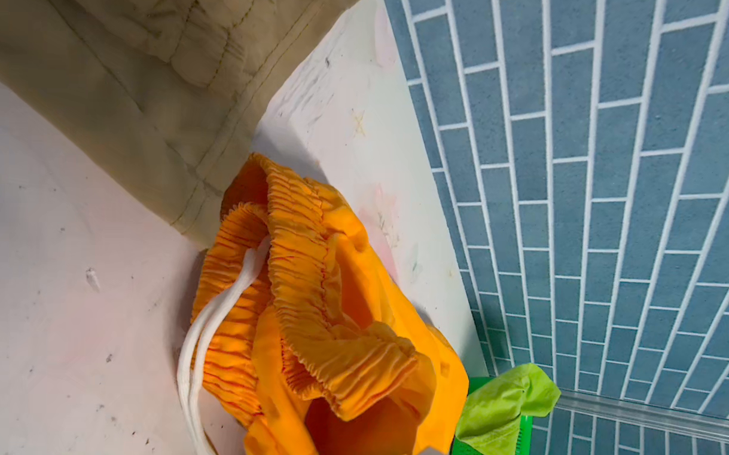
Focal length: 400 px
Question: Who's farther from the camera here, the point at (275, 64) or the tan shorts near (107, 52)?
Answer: the point at (275, 64)

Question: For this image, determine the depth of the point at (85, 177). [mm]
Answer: 162 mm

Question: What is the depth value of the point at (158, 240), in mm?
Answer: 192 mm

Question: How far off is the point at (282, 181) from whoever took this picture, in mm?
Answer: 211 mm

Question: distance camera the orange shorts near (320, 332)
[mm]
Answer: 176 mm

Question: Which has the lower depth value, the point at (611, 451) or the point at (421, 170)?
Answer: the point at (421, 170)

